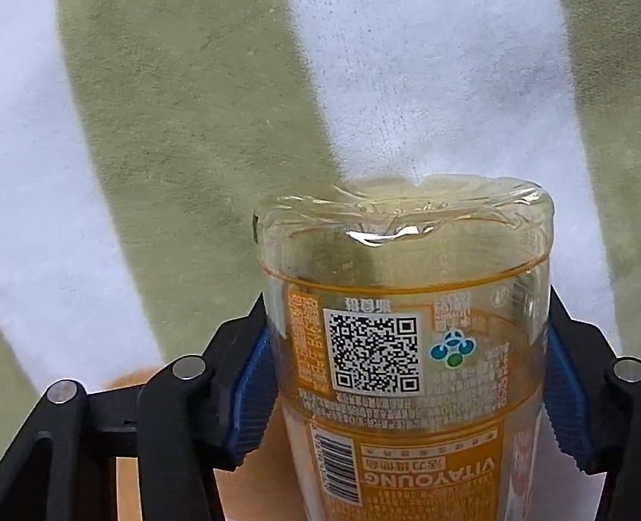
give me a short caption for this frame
Gripper holding a clear labelled bottle
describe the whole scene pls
Two black jaws with blue pads are on either side of a clear plastic container whose orange label carries a QR code, a barcode and upside-down VITAYOUNG lettering. Behind it is a soft cloth with wide green and white stripes. A tan or orange-brown patch shows at the bottom, behind the left jaw.
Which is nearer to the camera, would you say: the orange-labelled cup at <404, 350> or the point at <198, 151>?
The orange-labelled cup at <404, 350>
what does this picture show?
A black and blue gripper has its jaws on either side of a clear plastic bottle with an orange and white printed label, over striped fabric.
